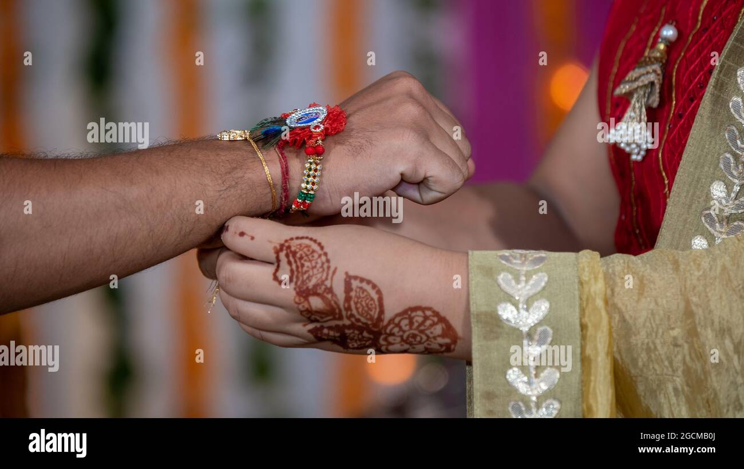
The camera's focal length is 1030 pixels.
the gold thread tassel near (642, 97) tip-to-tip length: 3.3 in
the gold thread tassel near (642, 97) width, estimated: 1.1 in
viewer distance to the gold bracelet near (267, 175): 23.9 in
